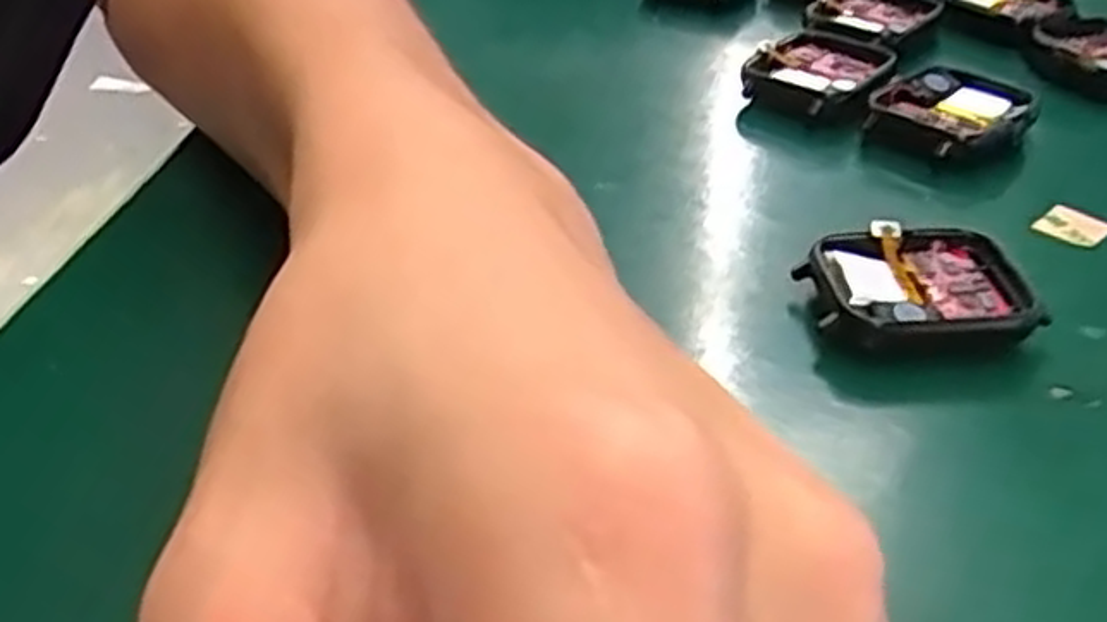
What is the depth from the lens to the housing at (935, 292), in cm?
24.2
